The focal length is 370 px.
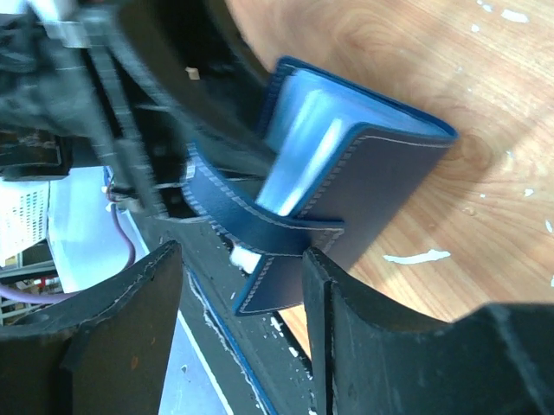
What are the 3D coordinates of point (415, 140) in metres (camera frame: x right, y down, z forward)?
(0.050, -0.024, 0.137)

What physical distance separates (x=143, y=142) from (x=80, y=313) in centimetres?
8.8

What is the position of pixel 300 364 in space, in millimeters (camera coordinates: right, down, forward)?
(16, 109, 258)

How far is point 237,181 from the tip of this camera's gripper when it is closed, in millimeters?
36

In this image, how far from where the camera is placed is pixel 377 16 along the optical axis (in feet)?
0.591

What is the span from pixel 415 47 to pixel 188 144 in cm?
11.1

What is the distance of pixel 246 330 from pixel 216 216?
0.194 m

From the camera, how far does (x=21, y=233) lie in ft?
2.566

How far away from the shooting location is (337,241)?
0.159 metres

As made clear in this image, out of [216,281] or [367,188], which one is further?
[216,281]

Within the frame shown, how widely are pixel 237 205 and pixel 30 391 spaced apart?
82 millimetres

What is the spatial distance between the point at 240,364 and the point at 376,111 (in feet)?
0.793

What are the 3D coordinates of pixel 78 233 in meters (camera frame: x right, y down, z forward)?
(-0.359, 0.048, 0.649)

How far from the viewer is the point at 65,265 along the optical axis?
2.519 feet

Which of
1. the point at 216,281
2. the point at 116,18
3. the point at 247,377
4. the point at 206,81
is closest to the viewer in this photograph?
the point at 116,18

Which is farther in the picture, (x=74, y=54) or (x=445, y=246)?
(x=445, y=246)

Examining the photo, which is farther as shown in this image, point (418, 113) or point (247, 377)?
point (247, 377)

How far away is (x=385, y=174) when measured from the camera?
14.3cm

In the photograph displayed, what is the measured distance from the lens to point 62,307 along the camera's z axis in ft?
0.265

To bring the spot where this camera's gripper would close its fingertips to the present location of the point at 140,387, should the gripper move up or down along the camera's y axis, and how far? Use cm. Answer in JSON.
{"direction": "down", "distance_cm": 2.9}

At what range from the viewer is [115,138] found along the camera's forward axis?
0.153 metres

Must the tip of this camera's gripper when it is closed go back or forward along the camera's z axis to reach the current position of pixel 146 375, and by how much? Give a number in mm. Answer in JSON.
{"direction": "back", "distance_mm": 53}

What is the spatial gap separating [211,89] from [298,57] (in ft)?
0.214

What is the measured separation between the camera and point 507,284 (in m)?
0.156

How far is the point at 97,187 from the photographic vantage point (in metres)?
0.533

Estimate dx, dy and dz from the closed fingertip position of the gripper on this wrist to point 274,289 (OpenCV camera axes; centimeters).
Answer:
(1.3, 1.8, 1.3)

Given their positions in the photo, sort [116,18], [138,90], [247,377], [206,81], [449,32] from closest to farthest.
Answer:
[116,18], [138,90], [449,32], [206,81], [247,377]
